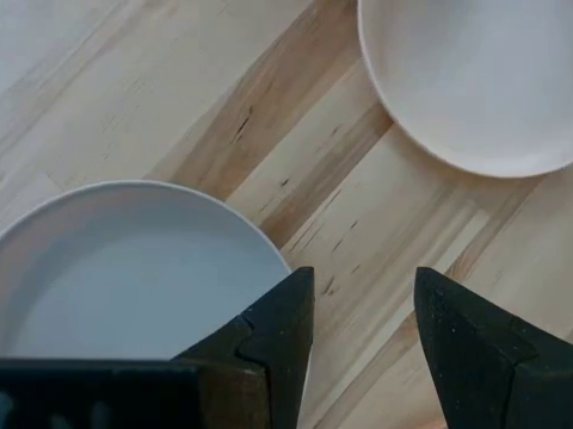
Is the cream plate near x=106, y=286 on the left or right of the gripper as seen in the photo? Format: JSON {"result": "left"}
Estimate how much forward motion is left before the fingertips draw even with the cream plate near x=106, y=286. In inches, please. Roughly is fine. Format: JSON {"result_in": 4}
